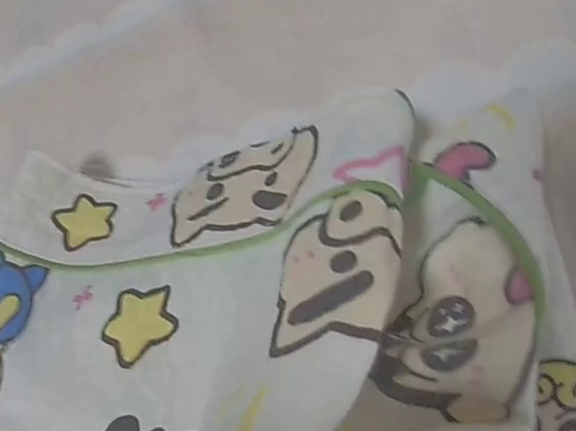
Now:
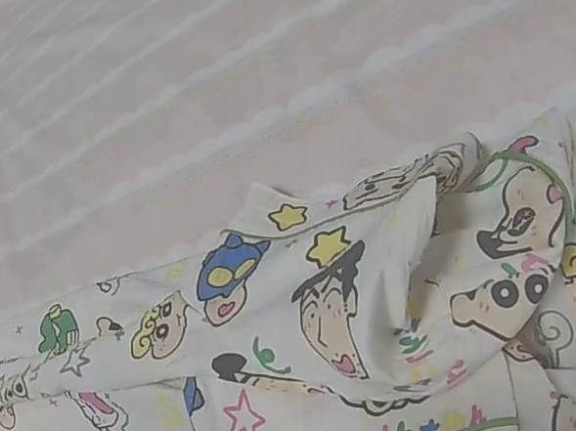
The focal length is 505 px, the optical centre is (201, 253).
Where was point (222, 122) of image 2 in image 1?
[18, 43]
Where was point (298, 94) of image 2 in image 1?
[117, 7]
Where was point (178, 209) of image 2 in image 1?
out of view
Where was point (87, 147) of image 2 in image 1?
out of view
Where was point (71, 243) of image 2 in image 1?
out of view
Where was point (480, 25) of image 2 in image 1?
out of view
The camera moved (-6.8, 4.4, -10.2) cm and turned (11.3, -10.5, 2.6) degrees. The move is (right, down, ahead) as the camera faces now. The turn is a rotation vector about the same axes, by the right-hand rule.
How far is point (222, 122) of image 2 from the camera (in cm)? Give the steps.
Match in image 1: (18, 43)
Lens distortion: too large to triangulate
Depth by eye ≈ 37.4 cm
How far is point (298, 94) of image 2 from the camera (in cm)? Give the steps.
Match in image 1: (117, 7)
Lens distortion: too large to triangulate
Depth by eye ≈ 33.5 cm
